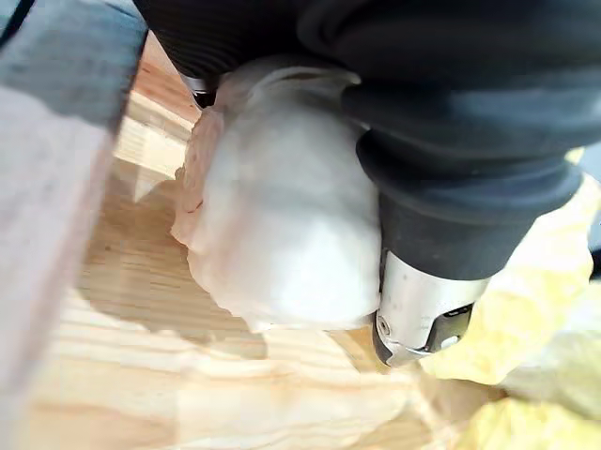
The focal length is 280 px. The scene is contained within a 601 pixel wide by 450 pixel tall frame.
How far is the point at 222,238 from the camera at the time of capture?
0.084 metres

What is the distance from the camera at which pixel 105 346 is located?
0.117 metres

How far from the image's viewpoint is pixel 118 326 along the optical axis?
0.402 ft

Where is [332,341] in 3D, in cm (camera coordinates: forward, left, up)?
(20.1, -1.7, -7.6)

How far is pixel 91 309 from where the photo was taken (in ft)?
0.387

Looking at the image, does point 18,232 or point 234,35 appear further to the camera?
point 18,232

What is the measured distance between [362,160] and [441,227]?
2.4 cm

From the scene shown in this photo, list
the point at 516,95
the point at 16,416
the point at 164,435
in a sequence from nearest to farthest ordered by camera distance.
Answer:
the point at 516,95, the point at 16,416, the point at 164,435

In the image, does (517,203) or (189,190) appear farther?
(189,190)

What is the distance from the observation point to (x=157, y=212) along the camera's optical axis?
0.148 m

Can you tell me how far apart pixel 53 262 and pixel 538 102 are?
6.17 inches

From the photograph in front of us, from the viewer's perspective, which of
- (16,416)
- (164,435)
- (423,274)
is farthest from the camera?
(164,435)

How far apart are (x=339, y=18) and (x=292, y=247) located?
47mm

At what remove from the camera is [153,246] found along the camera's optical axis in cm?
14.2

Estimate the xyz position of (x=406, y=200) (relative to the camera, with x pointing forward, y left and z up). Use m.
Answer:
(0.062, -0.021, 0.007)

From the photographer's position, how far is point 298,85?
0.239 feet

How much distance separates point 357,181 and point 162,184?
12.5 cm

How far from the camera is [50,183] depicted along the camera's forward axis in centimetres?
11.9

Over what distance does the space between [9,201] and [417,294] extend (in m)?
0.150

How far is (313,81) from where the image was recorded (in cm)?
7.3

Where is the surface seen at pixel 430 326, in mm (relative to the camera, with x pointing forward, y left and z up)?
(72, -31, -24)
